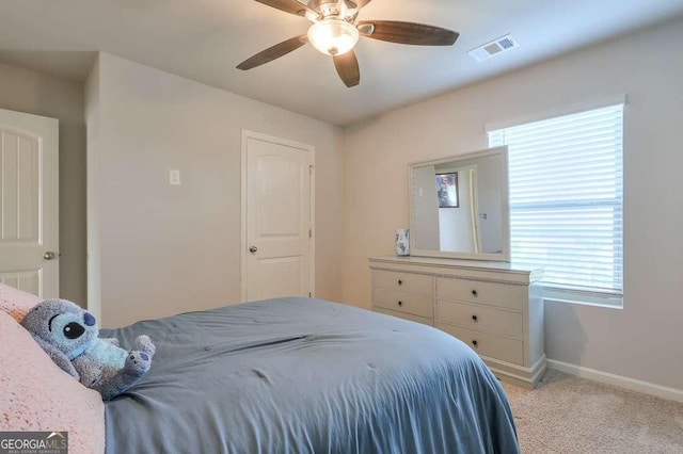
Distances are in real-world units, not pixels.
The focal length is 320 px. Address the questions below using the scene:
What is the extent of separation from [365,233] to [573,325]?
84.9 inches

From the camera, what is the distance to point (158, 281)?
2535 mm

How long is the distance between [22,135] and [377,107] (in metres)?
3.03

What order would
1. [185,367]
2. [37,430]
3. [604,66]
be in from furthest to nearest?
[604,66]
[185,367]
[37,430]

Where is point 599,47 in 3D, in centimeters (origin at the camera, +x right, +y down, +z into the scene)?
(184, -128, 227)

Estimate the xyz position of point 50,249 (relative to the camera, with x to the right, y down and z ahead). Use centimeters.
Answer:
(-231, 18, 253)

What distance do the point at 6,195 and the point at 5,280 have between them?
2.07 feet

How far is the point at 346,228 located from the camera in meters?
4.04

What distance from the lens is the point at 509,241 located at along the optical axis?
8.58 ft

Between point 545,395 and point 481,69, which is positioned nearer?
point 545,395

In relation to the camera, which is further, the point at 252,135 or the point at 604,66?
the point at 252,135

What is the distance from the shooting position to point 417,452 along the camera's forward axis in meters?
0.96

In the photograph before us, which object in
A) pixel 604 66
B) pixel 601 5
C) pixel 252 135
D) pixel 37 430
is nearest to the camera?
pixel 37 430

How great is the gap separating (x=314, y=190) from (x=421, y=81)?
1.61 m

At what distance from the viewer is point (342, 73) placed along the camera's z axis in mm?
2016

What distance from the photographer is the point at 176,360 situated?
108 centimetres

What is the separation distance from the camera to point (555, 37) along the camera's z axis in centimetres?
215

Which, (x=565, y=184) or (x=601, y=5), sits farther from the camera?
(x=565, y=184)

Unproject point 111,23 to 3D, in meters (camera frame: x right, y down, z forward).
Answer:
(-1.43, -1.27, 1.98)

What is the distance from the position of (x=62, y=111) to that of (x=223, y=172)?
140cm

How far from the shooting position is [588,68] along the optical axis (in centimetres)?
232

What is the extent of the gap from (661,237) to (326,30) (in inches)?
95.8

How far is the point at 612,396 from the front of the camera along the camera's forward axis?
6.78 ft
